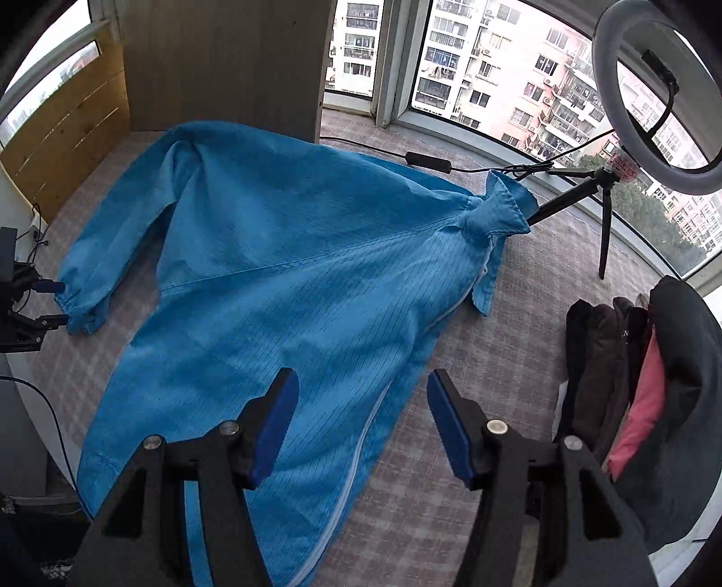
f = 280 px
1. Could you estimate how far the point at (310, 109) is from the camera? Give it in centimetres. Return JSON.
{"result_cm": 32.3}
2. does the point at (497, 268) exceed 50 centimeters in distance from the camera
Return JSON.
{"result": false}
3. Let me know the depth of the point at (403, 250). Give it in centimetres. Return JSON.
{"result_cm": 29.6}
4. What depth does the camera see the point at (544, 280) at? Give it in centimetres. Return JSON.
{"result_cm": 31.2}
